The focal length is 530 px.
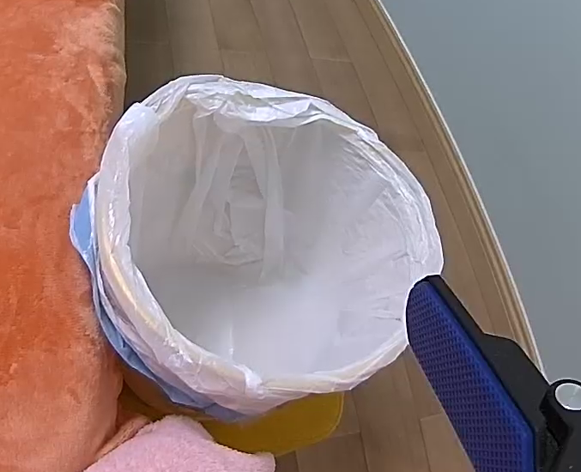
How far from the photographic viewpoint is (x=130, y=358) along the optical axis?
0.33m

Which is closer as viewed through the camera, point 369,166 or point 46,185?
point 46,185

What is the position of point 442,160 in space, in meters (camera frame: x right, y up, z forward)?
(0.363, 0.166, 1.224)

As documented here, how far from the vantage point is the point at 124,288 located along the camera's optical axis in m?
0.30

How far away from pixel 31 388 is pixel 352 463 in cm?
66.4

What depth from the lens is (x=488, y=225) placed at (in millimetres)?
1111

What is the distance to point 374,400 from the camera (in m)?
0.90

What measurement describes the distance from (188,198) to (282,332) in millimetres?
172

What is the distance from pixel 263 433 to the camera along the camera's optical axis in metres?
0.48

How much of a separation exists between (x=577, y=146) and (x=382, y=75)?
630 mm

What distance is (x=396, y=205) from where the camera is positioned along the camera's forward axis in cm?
44.0

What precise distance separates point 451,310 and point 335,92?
122.6 cm

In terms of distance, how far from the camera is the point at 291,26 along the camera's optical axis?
1363 millimetres

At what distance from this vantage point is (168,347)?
296 mm

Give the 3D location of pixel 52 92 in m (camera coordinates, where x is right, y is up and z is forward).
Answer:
(-0.199, 0.118, 0.406)

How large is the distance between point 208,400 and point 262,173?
0.724 ft

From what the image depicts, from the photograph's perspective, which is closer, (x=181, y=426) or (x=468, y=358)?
(x=468, y=358)

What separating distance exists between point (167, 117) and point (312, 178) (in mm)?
154

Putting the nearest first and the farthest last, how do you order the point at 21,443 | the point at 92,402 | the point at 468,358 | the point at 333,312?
the point at 468,358, the point at 21,443, the point at 92,402, the point at 333,312

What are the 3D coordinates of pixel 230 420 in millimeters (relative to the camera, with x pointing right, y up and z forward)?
(-42, -145, 397)

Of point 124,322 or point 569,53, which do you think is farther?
point 569,53

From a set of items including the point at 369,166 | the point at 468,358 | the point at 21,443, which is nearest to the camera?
the point at 468,358

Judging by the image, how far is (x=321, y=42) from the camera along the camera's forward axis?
4.475ft
